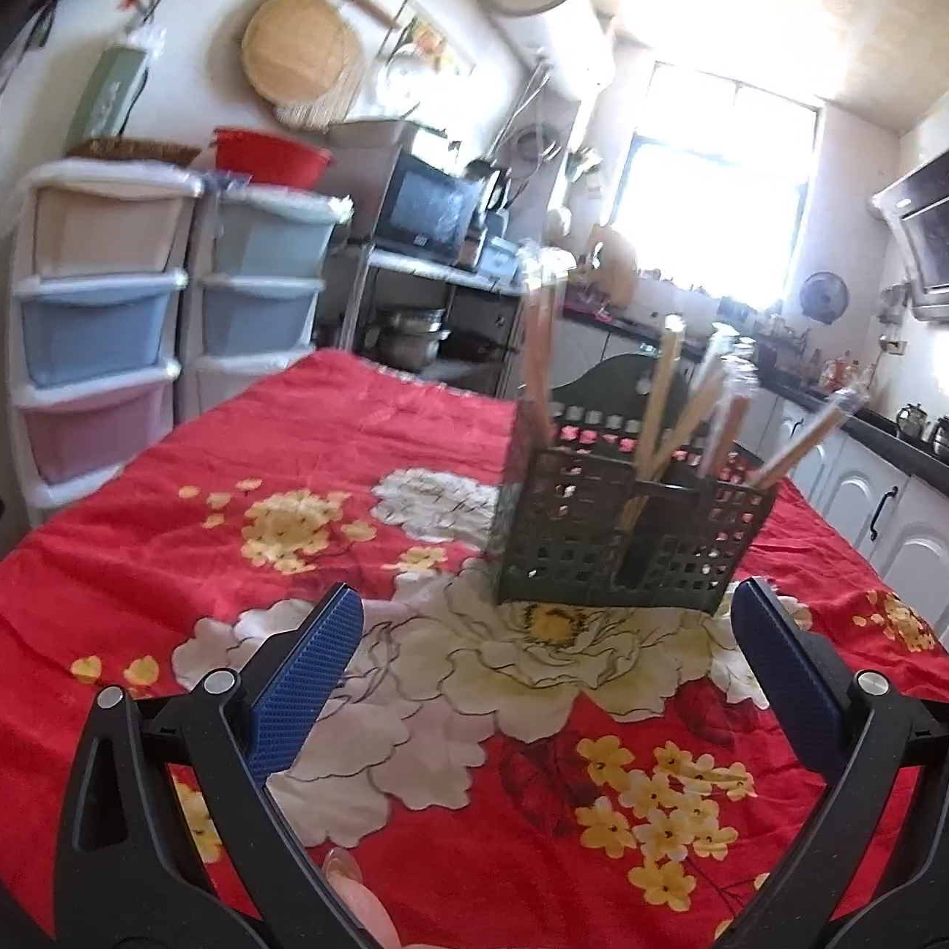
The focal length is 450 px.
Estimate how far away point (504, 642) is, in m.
0.230
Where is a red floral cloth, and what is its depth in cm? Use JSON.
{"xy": [560, 834], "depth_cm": 13.2}
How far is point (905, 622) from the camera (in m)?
0.337
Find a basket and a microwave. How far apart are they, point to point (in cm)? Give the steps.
Basket: pixel (556, 543), depth ≈ 26.5 cm
Microwave: pixel (417, 209), depth ≈ 102.2 cm
Offset across the image ≈ 79.5 cm
Depth offset = 102.2 − 26.5 = 75.7 cm
Total distance = √(offset across the image² + depth offset²) = √(79.5² + 75.7²) = 109.8 cm
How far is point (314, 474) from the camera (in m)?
0.334
